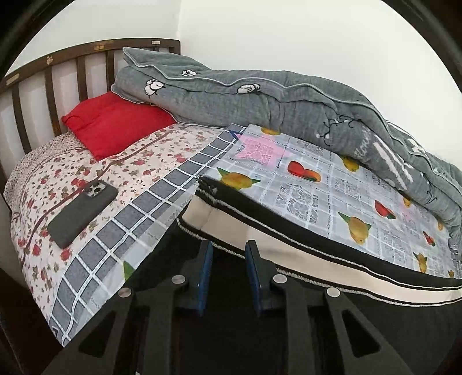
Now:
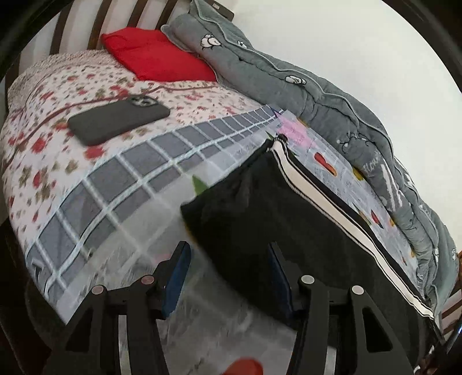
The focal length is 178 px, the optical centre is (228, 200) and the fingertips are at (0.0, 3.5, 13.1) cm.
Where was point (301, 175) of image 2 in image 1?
[242, 222]
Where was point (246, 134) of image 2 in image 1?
[191, 184]
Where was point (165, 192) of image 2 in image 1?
[106, 280]
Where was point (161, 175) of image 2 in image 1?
[103, 266]
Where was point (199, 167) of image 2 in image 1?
[130, 249]
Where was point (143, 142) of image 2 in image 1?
[92, 238]
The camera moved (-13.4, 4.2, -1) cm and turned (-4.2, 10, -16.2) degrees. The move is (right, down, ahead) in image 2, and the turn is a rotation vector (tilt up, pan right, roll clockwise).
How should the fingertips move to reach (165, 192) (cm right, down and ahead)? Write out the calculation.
Same point in image 1: (106, 280)
Lens distortion: too large to triangulate
Depth by eye ≈ 14.2 cm
Right of the camera ≈ -5.3 cm
Down from the camera ≈ -0.7 cm
From the fingertips = (right, down, depth) - fingertips = (-5.3, -0.7, 14.2) - (0.0, 3.5, 13.1) = (-5.3, -4.2, 1.1) cm
If I closed now, would that point be between the fingertips? no
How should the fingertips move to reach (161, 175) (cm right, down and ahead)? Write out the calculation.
Same point in image 1: (103, 266)
Lens distortion: too large to triangulate
Depth by eye ≈ 15.0 cm
Right of the camera ≈ -5.9 cm
Down from the camera ≈ -2.2 cm
From the fingertips = (right, down, depth) - fingertips = (-5.9, -2.2, 15.0) - (0.0, 3.5, 13.1) = (-5.9, -5.7, 1.9) cm
If I closed now, would that point be between the fingertips? no
